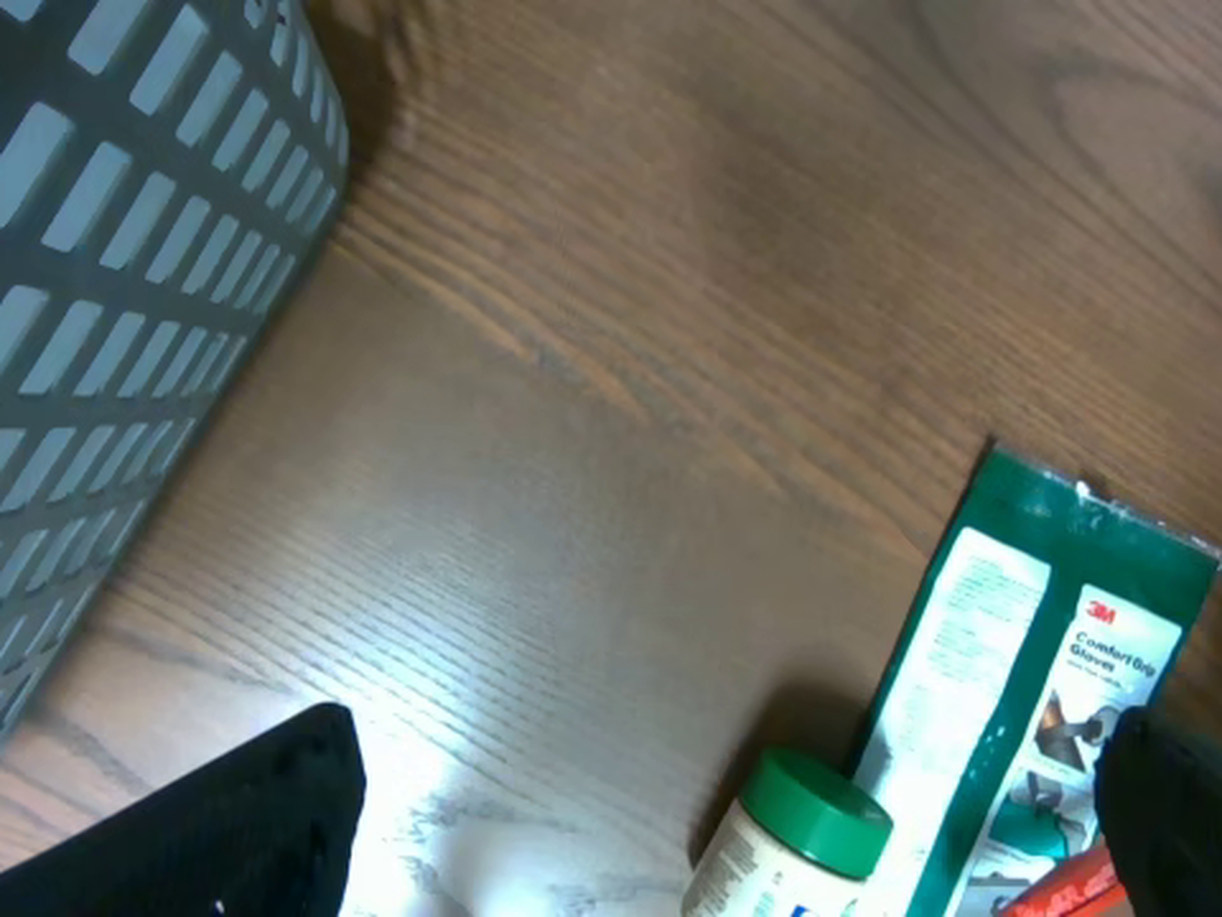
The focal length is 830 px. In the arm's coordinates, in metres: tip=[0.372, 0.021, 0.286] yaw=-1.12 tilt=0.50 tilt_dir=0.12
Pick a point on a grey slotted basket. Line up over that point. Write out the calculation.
Grey slotted basket: at (126, 138)
Where the gripper would land: (609, 540)
Error right in the image ≈ -0.119 m
Error up in the image ≈ 0.108 m
Image right, in the arm's axes = (cos(yaw), sin(yaw)) = (cos(-1.12), sin(-1.12)) = (0.436, -0.900)
Image up, in the arm's axes = (-sin(yaw), cos(yaw)) = (0.900, 0.436)
Move = error right * image right + error up * image up = -0.119 * (0.436, -0.900) + 0.108 * (0.900, 0.436) = (0.045, 0.154) m
Target = tip + move = (0.372, 0.021) + (0.045, 0.154) = (0.417, 0.175) m
Distance to move = sqrt(0.045^2 + 0.154^2) = 0.160 m
Lined up before the move (within 0.02 m)? 0.160 >= 0.02, so no
